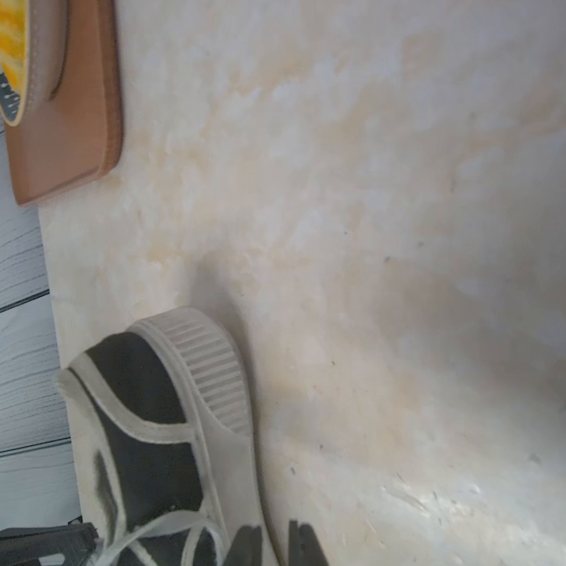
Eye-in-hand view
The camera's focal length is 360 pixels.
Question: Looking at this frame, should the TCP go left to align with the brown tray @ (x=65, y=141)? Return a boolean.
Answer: true

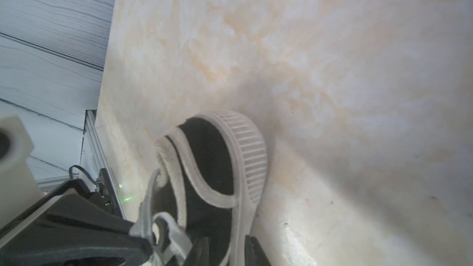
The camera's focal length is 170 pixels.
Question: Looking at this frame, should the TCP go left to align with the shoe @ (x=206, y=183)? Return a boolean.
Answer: true

